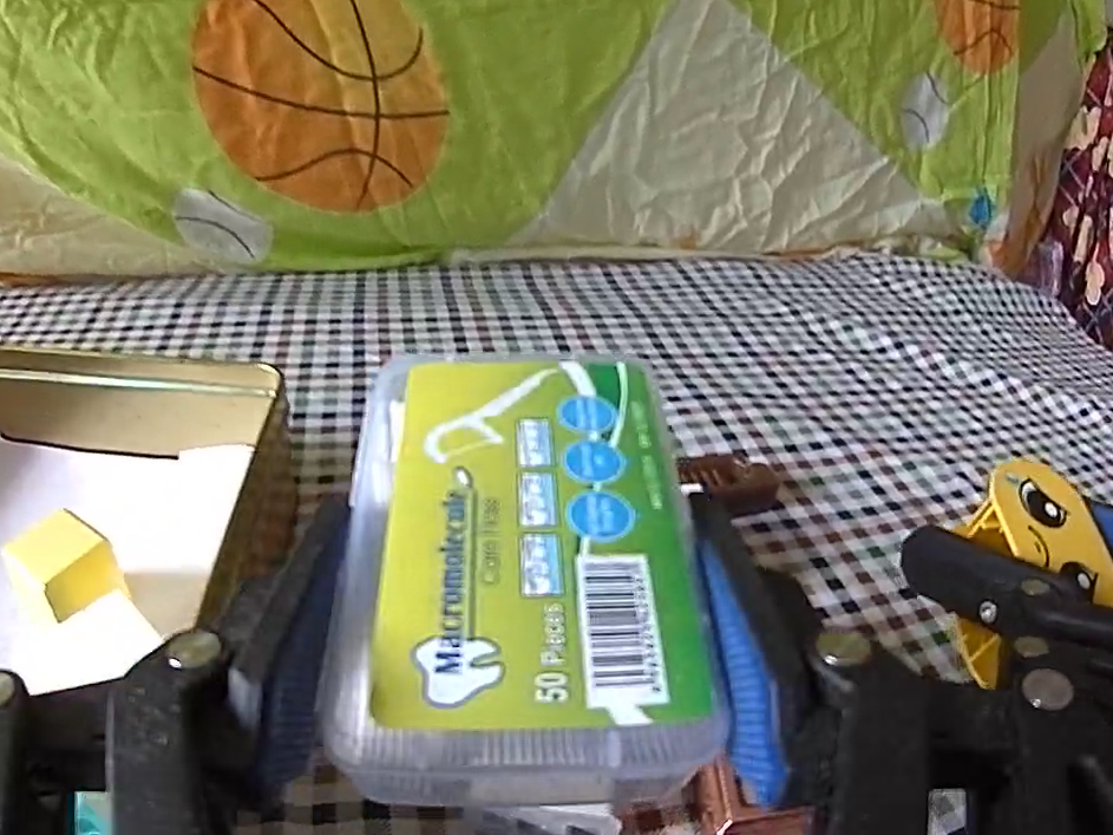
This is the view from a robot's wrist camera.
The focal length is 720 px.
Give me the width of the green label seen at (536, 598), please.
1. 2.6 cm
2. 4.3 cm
2. 4.3 cm
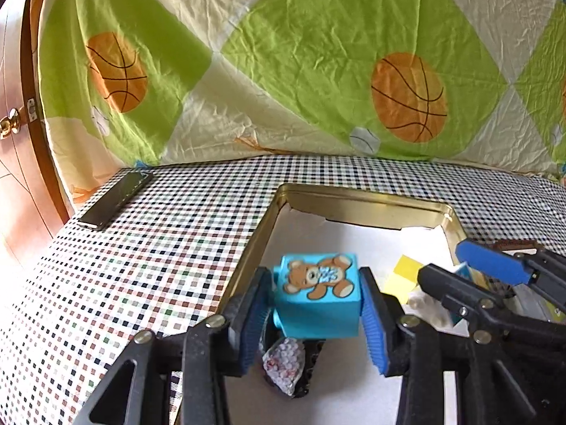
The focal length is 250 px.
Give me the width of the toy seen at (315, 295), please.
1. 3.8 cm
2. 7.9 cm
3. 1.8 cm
1. 3.8 cm
